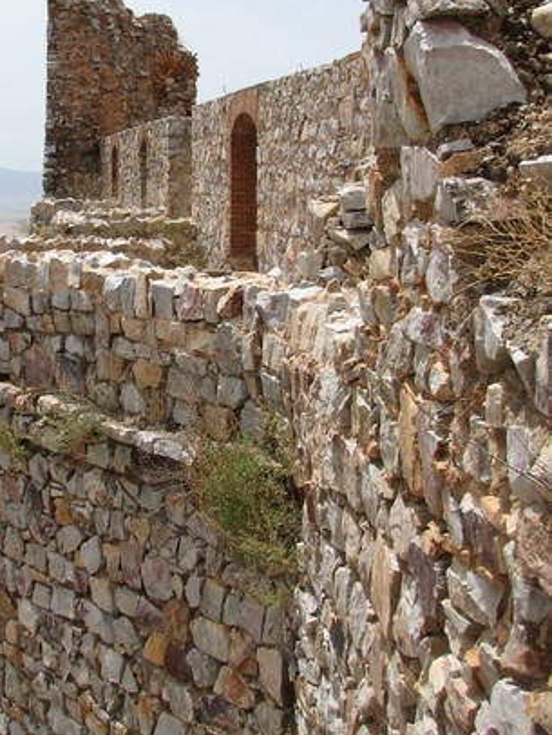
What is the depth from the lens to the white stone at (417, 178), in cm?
265.0
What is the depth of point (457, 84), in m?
2.53
